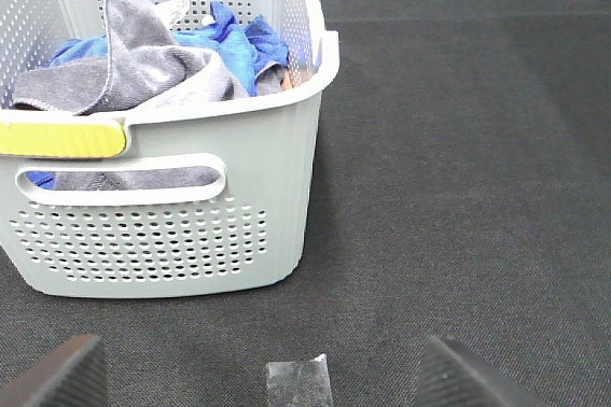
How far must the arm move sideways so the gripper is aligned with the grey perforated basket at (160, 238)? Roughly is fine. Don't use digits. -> Left by three inches
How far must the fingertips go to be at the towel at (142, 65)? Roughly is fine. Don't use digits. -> Fifteen inches
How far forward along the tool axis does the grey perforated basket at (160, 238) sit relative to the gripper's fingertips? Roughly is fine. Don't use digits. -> Nine inches
